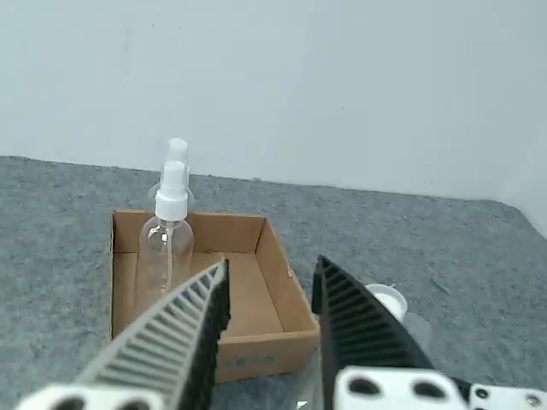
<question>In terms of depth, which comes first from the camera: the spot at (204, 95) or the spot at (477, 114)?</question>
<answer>The spot at (204, 95), I think.</answer>
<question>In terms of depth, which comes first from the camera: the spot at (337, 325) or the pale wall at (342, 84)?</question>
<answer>The spot at (337, 325), I think.</answer>
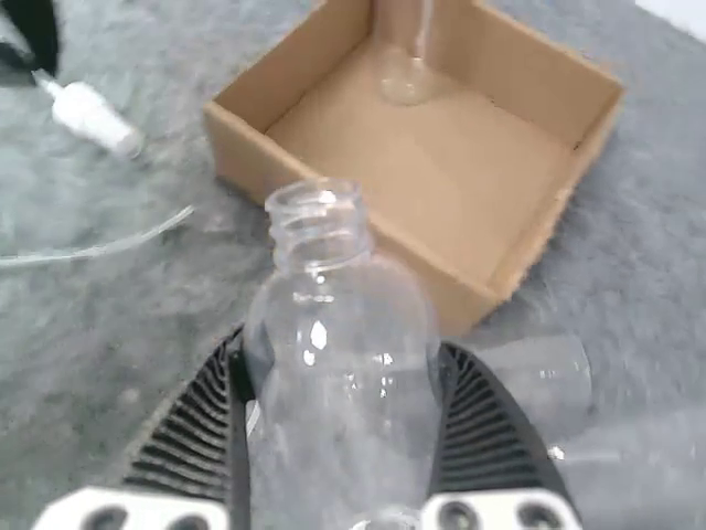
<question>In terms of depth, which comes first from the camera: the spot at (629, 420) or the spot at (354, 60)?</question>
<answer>The spot at (629, 420), I think.</answer>
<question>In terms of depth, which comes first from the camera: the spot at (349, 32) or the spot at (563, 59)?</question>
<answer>The spot at (563, 59), I think.</answer>
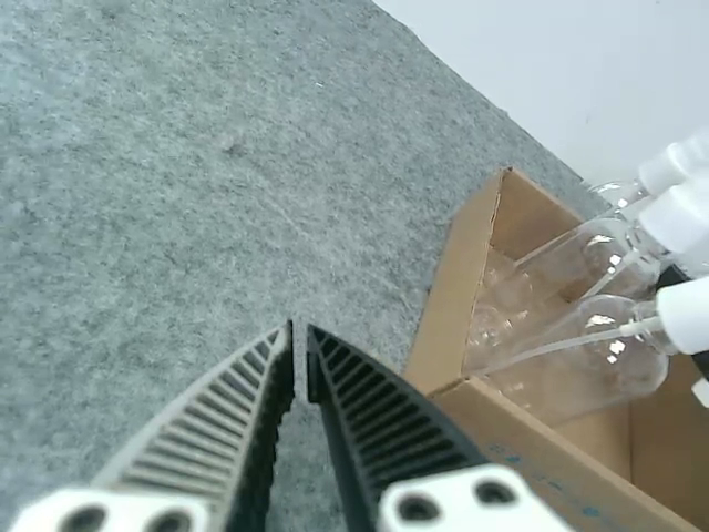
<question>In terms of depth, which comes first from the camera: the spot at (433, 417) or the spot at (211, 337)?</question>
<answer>The spot at (433, 417), I think.</answer>
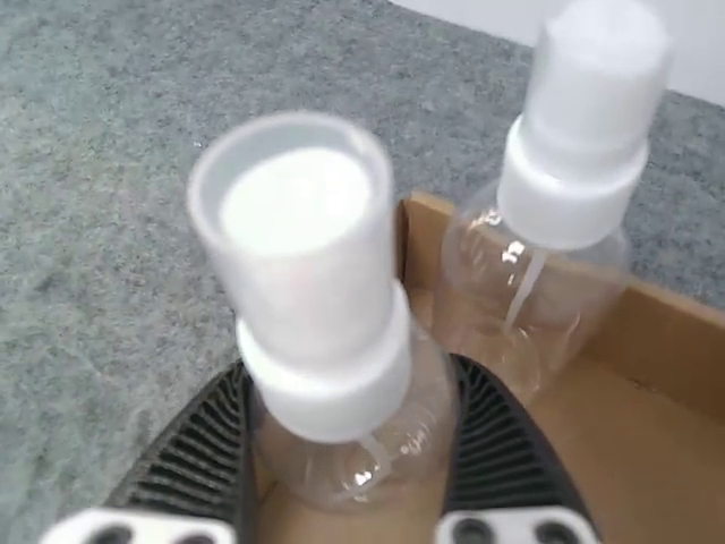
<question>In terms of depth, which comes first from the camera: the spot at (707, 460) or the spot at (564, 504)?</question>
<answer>The spot at (564, 504), I think.</answer>
